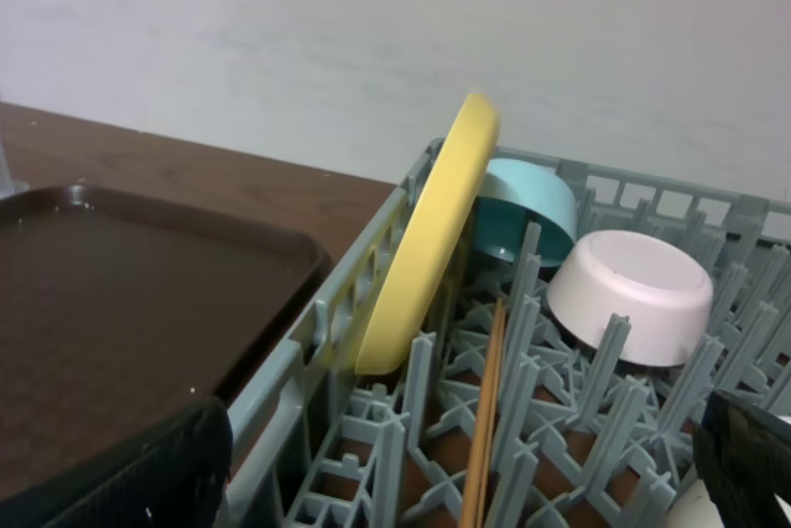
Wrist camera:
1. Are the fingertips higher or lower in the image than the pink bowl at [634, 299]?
In the image, the fingertips appear lower than the pink bowl at [634, 299].
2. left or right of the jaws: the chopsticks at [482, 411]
Looks like right.
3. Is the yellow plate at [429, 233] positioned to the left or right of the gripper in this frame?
Confirmed: left.
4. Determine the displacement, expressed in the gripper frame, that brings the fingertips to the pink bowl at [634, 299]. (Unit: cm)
Using the gripper's own axes, the move from the fingertips to the pink bowl at [634, 299] is 11.3 centimeters right, 7.6 centimeters down and 19.4 centimeters forward.
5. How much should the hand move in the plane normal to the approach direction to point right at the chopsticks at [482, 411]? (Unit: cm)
Move the gripper 1.5 centimeters right and 12.5 centimeters down.
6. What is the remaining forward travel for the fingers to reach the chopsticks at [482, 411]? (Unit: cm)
The chopsticks at [482, 411] is 14.6 centimeters ahead.
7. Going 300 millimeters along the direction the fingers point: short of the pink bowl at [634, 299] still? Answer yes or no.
no
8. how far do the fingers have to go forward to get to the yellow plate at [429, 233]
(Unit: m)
Close to 0.140 meters.
